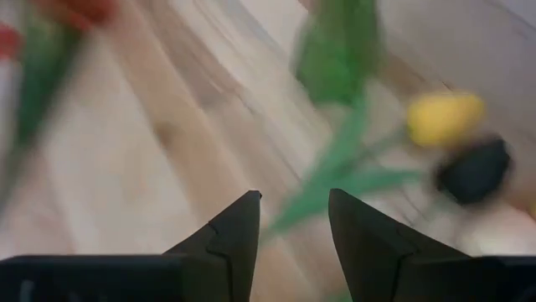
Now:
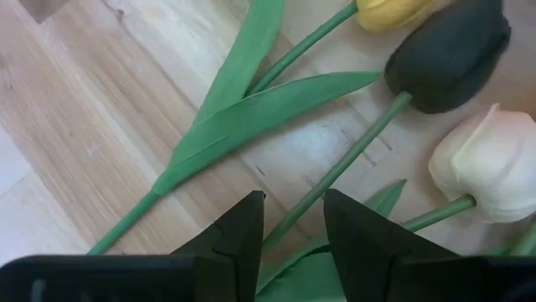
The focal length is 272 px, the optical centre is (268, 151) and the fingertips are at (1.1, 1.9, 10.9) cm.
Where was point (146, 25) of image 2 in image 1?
[270, 120]
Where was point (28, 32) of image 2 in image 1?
[195, 115]
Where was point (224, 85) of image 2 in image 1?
[320, 163]
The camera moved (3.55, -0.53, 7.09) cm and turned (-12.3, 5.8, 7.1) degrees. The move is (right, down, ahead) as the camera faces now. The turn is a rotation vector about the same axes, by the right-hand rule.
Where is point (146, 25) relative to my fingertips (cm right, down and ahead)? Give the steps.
Same point in image 1: (270, 120)
Lens distortion: small
Corrected for the turn = (270, 120) rotated by (12.3, -5.8, -7.1) degrees = (234, 60)
Shift in x = 234 - 146 = 88 px
Pixels from centre = 234 - 268 = -34 px
Depth = (focal length * move right - pixels from centre * move ahead) / shift = (272 * 3.55 - (-34) * 7.09) / 88 = (965.6 - (-241.06)) / 88 = 1206.66 / 88 = 13.7 cm
Right of the camera: about -6.3 cm
Down from the camera: about -6.5 cm
From the fingertips = (right, down, depth) - fingertips = (-6.3, -6.5, 13.7) - (1.1, 1.9, 10.9) = (-7.4, -8.4, 2.8) cm
Between the fingers? no
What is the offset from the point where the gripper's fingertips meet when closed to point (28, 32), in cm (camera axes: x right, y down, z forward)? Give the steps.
Same point in image 1: (195, 115)
Lens distortion: small
Corrected for the turn = (195, 115) rotated by (12.3, -5.8, -7.1) degrees = (152, 63)
Shift in x = 152 - 28 = 124 px
Pixels from centre = 152 - 268 = -116 px
Depth = (focal length * move right - pixels from centre * move ahead) / shift = (272 * 3.55 - (-116) * 7.09) / 124 = (965.6 - (-822.44)) / 124 = 1788.04 / 124 = 14.4 cm
Right of the camera: about -12.9 cm
Down from the camera: about -6.4 cm
From the fingertips = (right, down, depth) - fingertips = (-12.9, -6.4, 14.4) - (1.1, 1.9, 10.9) = (-14.0, -8.3, 3.5) cm
Between the fingers? no
